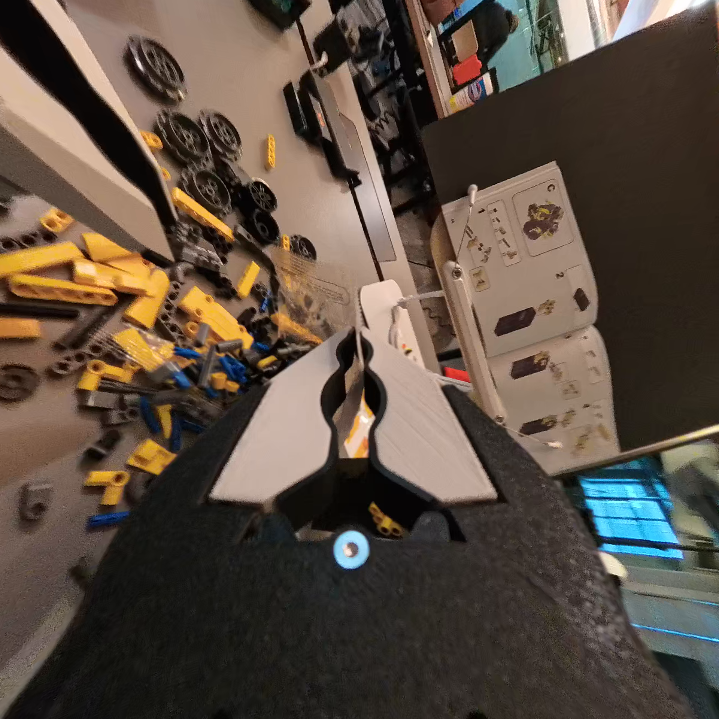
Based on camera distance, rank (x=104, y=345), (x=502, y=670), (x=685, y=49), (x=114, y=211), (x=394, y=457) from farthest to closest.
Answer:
(x=685, y=49)
(x=104, y=345)
(x=114, y=211)
(x=394, y=457)
(x=502, y=670)

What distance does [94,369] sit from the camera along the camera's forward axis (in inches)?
6.26

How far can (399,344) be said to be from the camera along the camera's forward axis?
1.582 feet

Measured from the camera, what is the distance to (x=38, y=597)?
0.425 feet

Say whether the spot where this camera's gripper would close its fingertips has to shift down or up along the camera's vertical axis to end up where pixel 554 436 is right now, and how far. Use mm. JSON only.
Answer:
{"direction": "down", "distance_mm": 114}

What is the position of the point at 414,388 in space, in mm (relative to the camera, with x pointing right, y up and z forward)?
(18, -9, 96)

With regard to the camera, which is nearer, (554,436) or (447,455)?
(447,455)

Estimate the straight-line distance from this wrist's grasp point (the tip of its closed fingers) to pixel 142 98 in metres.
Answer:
0.241

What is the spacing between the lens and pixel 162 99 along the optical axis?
22.9cm

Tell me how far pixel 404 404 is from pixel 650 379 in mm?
431

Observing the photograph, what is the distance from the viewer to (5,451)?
0.130 meters

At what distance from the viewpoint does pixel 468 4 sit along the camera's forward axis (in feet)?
13.737

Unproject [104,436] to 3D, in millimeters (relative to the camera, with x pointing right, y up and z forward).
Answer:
(-132, -40, 157)

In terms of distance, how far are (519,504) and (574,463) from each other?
434mm

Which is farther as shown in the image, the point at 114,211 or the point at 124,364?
the point at 124,364

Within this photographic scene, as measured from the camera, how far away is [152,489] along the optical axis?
6.6 centimetres

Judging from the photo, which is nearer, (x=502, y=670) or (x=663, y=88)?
(x=502, y=670)

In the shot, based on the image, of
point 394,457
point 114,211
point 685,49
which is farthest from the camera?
point 685,49

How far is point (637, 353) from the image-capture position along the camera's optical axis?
0.354m

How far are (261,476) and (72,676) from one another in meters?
0.036

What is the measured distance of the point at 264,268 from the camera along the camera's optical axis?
0.285 m

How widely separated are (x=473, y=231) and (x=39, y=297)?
0.359 metres

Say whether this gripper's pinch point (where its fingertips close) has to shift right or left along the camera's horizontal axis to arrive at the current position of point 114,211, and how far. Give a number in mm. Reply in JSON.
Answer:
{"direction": "left", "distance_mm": 80}

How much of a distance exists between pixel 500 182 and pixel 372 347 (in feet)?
1.043

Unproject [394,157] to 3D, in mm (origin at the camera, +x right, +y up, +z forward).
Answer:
(327, 1867, 2787)

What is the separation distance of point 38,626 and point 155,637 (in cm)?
15.6

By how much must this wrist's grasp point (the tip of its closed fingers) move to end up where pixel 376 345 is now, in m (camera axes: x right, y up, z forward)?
(0.006, -0.009, -0.035)
